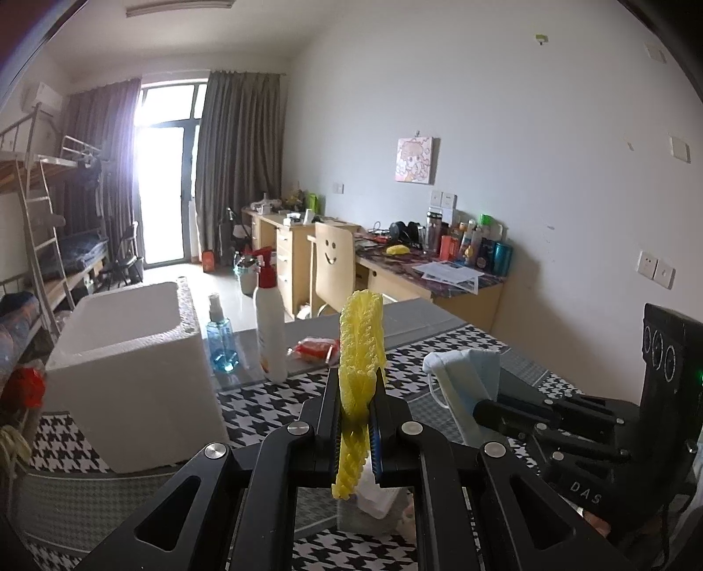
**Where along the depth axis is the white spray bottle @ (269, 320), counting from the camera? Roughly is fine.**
Approximately 35 centimetres

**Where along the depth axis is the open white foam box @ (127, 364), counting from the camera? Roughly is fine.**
Approximately 16 centimetres

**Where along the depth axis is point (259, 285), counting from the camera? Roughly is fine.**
Approximately 34 centimetres

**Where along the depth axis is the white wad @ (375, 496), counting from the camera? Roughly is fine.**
Approximately 19 centimetres

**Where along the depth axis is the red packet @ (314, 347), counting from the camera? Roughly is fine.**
Approximately 45 centimetres

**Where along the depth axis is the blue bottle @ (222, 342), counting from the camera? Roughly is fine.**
Approximately 37 centimetres

